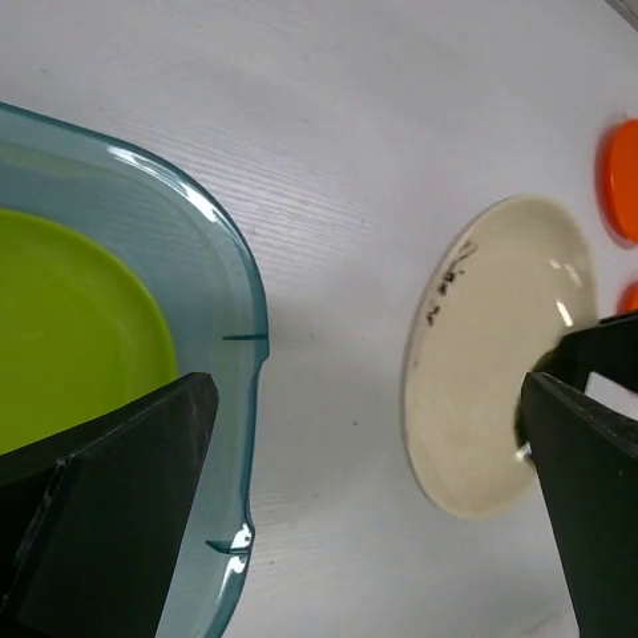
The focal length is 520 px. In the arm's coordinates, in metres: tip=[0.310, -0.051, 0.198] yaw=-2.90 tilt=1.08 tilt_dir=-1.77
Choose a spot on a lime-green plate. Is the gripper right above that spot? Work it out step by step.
Lime-green plate: pixel (65, 339)
Where the gripper would land: (213, 368)
Gap right in the image: about -0.056 m
Gap up in the image: about 0.014 m
Image right, in the arm's axes = (cos(yaw), sin(yaw)) = (cos(-2.90), sin(-2.90)) = (-0.971, -0.239)
Image up, in the arm's axes = (-sin(yaw), cos(yaw)) = (0.239, -0.971)
Move = gap right * image right + gap up * image up = -0.056 * (-0.971, -0.239) + 0.014 * (0.239, -0.971) = (0.058, 0.000) m
Goal = tip + move = (0.310, -0.051) + (0.058, 0.000) = (0.368, -0.051) m
Distance to move = sqrt(0.058^2 + 0.000^2) = 0.058 m
Lined up (within 0.02 m)? 0.058 >= 0.02, so no
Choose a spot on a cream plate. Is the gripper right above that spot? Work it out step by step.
Cream plate: pixel (511, 286)
Where the gripper would land: (213, 368)
Gap right in the image: about 0.113 m
Gap up in the image: about 0.038 m
Image right, in the arm's axes = (cos(yaw), sin(yaw)) = (cos(-2.90), sin(-2.90)) = (-0.971, -0.239)
Image up, in the arm's axes = (-sin(yaw), cos(yaw)) = (0.239, -0.971)
Move = gap right * image right + gap up * image up = 0.113 * (-0.971, -0.239) + 0.038 * (0.239, -0.971) = (-0.101, -0.064) m
Goal = tip + move = (0.310, -0.051) + (-0.101, -0.064) = (0.209, -0.115) m
Distance to move = sqrt((-0.101)^2 + (-0.064)^2) = 0.120 m
Lined up (within 0.02 m)? 0.120 >= 0.02, so no
